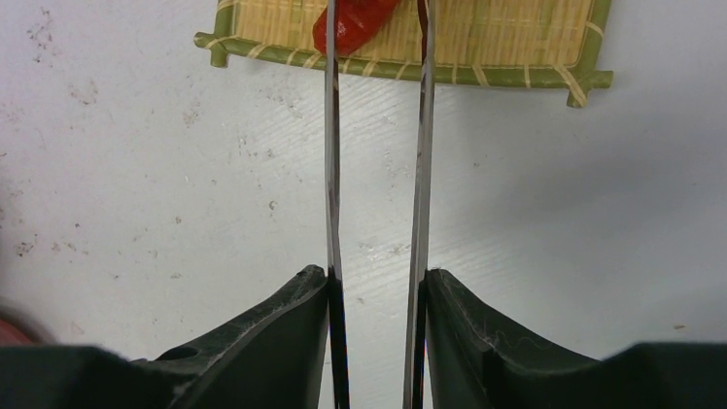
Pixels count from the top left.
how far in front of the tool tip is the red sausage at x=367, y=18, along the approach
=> 136 millimetres
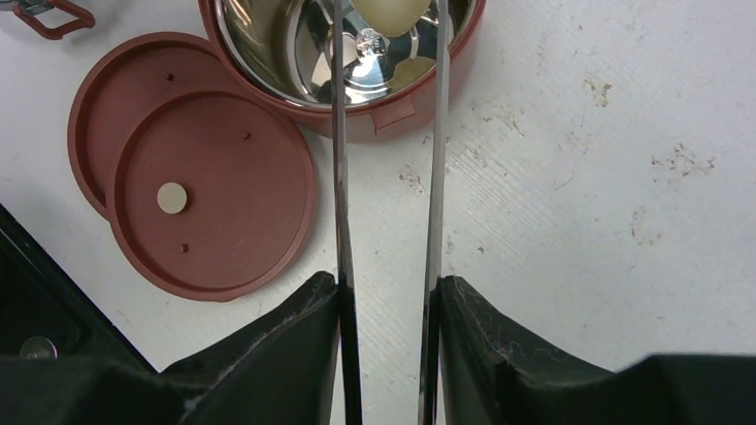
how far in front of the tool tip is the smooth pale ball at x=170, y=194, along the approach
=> 128 millimetres
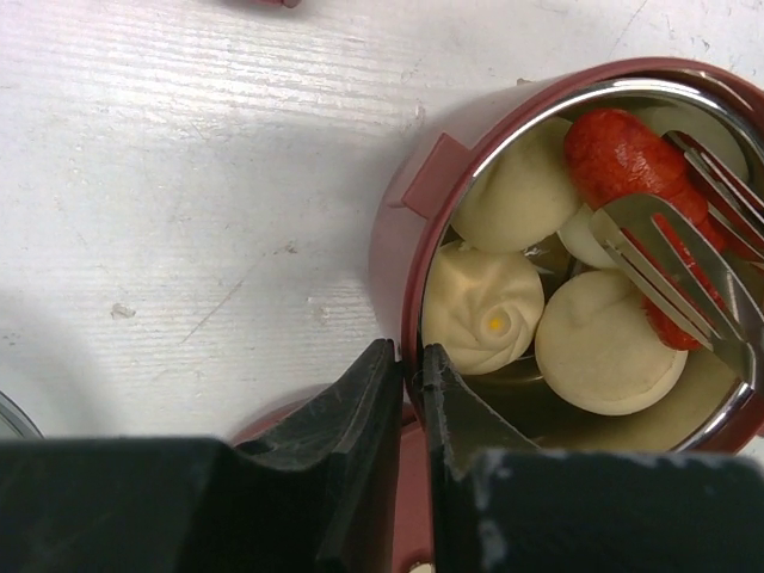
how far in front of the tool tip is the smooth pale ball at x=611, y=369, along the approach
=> 16 millimetres
